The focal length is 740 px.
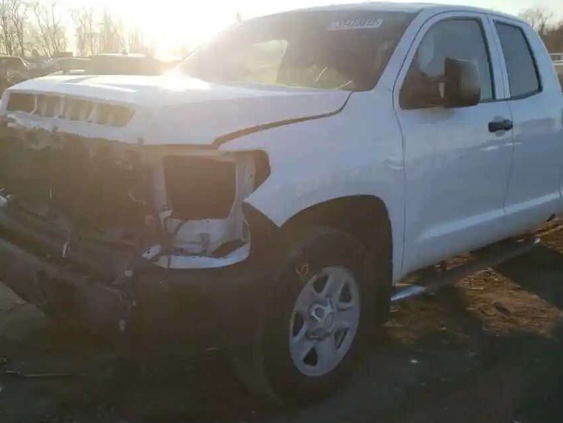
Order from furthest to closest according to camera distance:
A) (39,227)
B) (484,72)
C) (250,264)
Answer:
(484,72) > (39,227) > (250,264)

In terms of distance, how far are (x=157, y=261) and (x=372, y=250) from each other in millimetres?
1325

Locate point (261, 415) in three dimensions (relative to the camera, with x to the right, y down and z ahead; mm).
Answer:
(-105, 1048, 3787)

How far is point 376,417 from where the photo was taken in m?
3.78

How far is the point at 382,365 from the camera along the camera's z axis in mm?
4443

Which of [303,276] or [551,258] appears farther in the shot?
[551,258]

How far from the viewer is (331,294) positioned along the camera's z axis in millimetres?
3813

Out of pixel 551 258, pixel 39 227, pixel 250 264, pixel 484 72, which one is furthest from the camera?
pixel 551 258

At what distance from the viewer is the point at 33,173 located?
162 inches

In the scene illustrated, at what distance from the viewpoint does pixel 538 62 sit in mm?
5594

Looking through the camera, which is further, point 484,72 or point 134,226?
point 484,72

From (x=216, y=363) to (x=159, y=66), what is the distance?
13271 millimetres

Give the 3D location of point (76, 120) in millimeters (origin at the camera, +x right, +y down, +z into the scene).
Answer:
(-1009, -448, 3694)

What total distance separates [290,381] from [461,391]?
1084 millimetres

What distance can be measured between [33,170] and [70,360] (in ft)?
3.80

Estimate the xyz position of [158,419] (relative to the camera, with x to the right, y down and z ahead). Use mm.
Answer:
(-620, 1049, 3727)

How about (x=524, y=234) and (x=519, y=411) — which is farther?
(x=524, y=234)

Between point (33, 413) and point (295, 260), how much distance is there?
1.57 meters

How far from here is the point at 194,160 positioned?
3.35 meters

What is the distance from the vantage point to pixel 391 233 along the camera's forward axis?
4.08 meters

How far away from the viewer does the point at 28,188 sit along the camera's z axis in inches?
167

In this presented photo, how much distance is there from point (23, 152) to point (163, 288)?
1586mm

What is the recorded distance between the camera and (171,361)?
4.06 m
